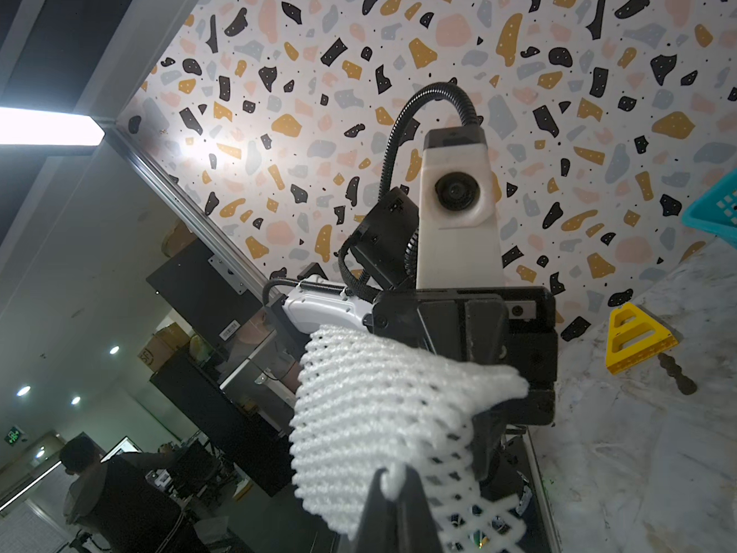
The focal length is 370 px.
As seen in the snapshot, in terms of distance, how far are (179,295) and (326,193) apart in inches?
17.65

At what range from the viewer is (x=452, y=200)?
0.566ft

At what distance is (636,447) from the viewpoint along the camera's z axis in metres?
0.422

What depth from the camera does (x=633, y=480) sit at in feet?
1.303

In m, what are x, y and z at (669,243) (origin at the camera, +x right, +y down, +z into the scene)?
(0.555, -0.057, 0.647)

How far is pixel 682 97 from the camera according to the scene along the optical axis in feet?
1.925

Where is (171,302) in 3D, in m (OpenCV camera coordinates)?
(-0.466, 0.057, 0.935)

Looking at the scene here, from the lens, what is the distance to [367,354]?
0.123m

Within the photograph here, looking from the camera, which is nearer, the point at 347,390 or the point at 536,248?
the point at 347,390

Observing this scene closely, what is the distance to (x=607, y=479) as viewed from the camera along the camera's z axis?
42.4cm

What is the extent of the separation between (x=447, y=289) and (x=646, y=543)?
0.359m

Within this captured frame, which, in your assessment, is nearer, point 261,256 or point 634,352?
point 634,352

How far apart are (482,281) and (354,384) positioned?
0.102m

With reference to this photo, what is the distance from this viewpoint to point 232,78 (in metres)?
0.769

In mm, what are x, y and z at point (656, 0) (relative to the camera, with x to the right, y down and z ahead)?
(464, -414, 562)

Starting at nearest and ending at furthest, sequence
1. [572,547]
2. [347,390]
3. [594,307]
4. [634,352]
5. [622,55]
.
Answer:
[347,390]
[572,547]
[634,352]
[622,55]
[594,307]

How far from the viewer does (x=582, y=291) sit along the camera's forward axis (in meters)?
0.709

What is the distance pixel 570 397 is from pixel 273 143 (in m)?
0.704

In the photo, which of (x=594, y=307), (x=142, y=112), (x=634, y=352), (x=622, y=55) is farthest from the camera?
(x=142, y=112)

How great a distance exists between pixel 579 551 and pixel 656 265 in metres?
0.508

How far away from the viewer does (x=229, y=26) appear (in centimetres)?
74.7

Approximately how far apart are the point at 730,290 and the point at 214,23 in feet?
3.166

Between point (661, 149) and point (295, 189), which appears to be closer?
point (661, 149)
